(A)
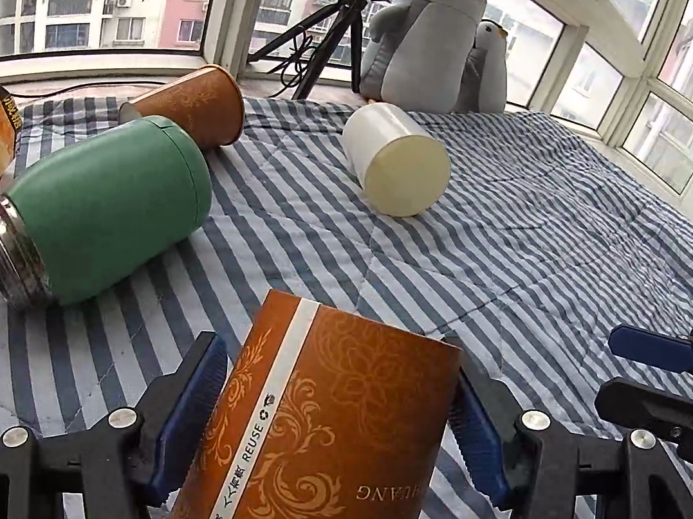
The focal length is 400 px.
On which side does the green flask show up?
Left

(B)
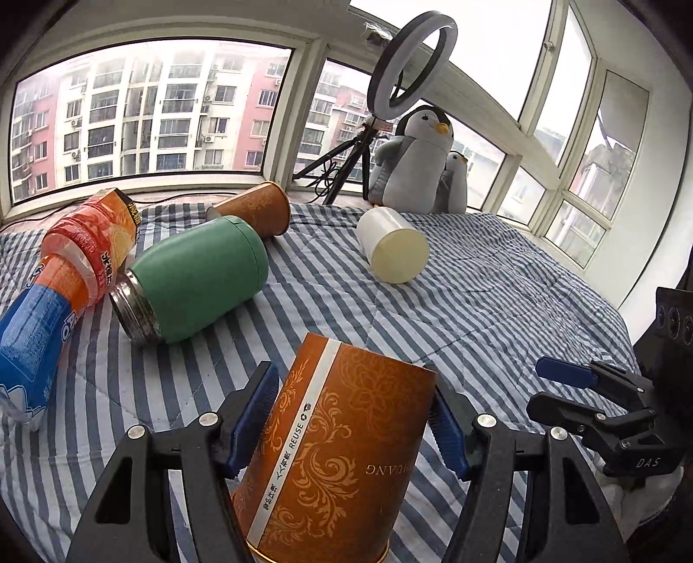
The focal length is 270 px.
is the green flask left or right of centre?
Left

